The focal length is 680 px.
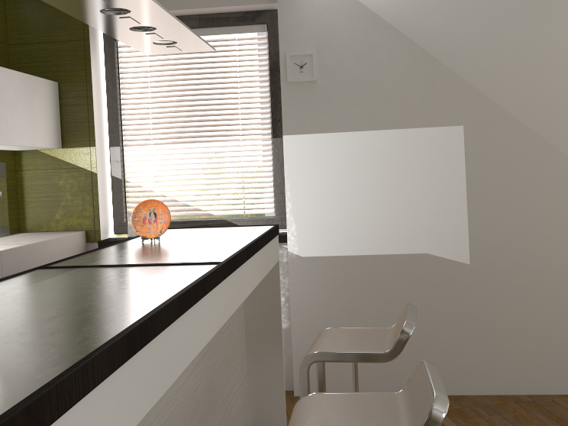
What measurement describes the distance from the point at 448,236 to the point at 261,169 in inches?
51.0

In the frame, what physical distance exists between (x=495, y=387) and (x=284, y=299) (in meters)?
1.41

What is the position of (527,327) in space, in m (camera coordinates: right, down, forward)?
(1.48, 0.70, 4.10)

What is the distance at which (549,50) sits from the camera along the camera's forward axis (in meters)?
3.97

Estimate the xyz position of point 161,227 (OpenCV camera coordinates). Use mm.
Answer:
(-556, 67, 3080)

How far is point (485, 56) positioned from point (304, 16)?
1.12 metres

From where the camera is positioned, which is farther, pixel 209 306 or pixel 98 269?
pixel 98 269

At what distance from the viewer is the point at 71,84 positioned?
4.43 metres

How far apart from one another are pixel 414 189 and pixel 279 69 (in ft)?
3.89

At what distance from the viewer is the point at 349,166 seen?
4.15m

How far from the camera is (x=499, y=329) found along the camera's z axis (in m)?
4.12

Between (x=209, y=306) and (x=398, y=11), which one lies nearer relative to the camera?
(x=209, y=306)

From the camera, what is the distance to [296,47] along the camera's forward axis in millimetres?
4139

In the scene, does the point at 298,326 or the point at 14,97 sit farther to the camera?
the point at 298,326

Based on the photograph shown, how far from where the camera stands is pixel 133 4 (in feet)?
7.15

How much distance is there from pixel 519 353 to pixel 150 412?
2.76 meters

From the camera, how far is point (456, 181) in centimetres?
409

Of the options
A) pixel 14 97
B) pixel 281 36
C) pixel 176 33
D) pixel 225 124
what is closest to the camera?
pixel 176 33

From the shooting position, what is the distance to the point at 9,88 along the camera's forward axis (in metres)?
3.80

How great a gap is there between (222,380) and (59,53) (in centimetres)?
253

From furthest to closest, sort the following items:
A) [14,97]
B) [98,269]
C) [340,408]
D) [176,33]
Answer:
1. [14,97]
2. [176,33]
3. [98,269]
4. [340,408]

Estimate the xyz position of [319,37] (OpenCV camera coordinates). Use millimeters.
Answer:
(217, -1075, 4118)

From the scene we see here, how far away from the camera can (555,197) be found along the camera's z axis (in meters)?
4.03
